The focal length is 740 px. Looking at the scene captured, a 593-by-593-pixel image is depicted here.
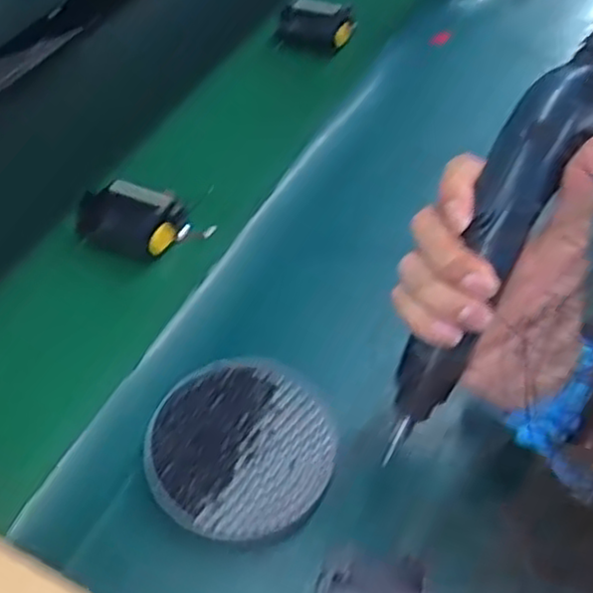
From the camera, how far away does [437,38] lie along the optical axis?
2.470 ft

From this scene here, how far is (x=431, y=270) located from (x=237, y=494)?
7.61 inches

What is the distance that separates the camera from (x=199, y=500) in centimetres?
44.6

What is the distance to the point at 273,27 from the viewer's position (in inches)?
30.24

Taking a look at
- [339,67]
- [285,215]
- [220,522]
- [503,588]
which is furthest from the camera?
[339,67]

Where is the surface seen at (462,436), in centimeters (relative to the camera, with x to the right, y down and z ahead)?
(11.6, 9.8, 51.8)

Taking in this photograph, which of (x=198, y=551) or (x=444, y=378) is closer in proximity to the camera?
(x=444, y=378)

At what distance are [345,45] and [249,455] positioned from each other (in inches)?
17.84

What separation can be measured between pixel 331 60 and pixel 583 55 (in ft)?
1.474

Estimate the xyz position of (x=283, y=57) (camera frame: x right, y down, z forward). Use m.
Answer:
(-0.014, -0.254, 0.777)

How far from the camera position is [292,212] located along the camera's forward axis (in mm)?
683

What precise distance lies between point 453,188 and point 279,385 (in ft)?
0.659

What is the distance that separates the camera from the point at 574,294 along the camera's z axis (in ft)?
1.268

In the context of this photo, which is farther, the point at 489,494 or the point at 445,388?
the point at 489,494

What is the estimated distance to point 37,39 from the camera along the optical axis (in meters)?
0.744

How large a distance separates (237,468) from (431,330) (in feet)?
0.548

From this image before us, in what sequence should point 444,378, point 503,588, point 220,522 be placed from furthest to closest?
point 503,588 > point 220,522 > point 444,378

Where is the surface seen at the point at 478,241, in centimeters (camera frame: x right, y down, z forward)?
(8.9, -2.7, 35.8)

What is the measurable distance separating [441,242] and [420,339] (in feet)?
0.174

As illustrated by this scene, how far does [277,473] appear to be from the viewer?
0.463 metres

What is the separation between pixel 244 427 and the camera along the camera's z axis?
1.566 feet

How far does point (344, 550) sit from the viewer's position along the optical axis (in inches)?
17.80

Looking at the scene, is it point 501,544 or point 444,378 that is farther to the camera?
point 501,544
